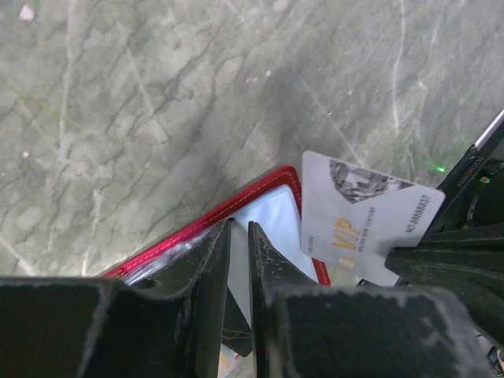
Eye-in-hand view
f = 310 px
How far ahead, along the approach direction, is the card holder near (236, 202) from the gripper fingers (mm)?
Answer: 18 mm
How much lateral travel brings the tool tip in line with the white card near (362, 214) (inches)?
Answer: Right 1.9 in
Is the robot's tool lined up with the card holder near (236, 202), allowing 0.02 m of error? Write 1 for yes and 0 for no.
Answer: 1
